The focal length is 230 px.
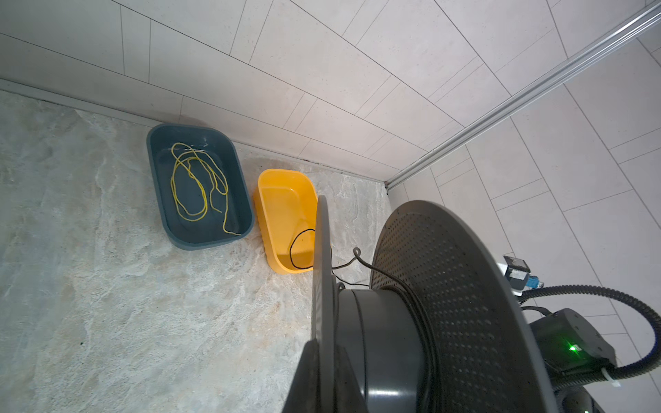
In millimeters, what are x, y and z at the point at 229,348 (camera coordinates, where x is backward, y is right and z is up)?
(-439, -170, -228)

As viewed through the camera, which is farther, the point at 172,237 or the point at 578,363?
the point at 172,237

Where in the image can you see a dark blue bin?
(157,171)

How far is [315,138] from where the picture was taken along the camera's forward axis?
69.6cm

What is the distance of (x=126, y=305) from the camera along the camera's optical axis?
0.376m

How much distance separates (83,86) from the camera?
439 millimetres

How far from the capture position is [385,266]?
0.556ft

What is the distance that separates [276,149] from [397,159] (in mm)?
465

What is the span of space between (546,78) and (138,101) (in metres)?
1.007

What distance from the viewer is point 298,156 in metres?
0.752

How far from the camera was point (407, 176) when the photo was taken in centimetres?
95.4

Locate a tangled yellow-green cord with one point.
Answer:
[189,186]

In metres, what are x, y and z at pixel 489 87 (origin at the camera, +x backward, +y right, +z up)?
(-0.627, 0.464, 0.337)

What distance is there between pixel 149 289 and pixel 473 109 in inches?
36.31

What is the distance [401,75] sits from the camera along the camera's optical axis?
21.67 inches

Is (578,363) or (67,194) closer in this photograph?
(578,363)

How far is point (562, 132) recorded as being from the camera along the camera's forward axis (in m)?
0.613

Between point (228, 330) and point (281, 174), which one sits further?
point (281, 174)

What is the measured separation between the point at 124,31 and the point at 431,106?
0.698 meters
